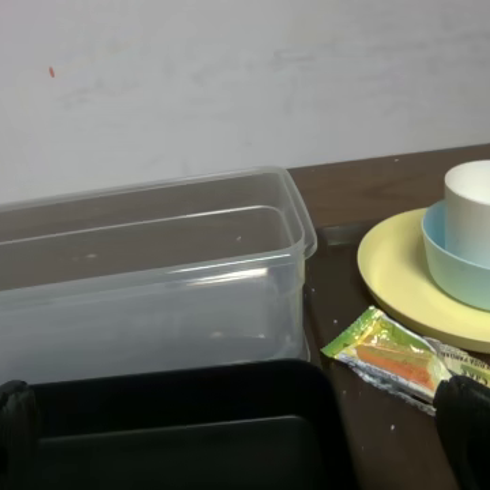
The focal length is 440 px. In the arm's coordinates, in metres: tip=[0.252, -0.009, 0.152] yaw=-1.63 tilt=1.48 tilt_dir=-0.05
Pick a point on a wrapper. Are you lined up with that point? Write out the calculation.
Wrapper: pixel (409, 357)
Going straight down, the gripper lands: below the picture
Offset right in the picture ≈ 0.104 m
Offset up in the picture ≈ 0.147 m
Picture right, in the arm's axes = (cos(yaw), sin(yaw)) = (cos(-1.63), sin(-1.63)) = (-0.059, -0.998)
Picture up, in the arm's axes = (-sin(yaw), cos(yaw)) = (0.998, -0.059)
Move = offset right × picture right + offset up × picture up = 0.104 × (-0.059, -0.998) + 0.147 × (0.998, -0.059) = (0.141, -0.112) m
Target = tip + move = (0.252, -0.009) + (0.141, -0.112) = (0.393, -0.121) m
Distance to move = √(0.141² + (-0.112)²) = 0.180 m
Lined up (within 0.02 m)? 0.180 ≥ 0.02, so no
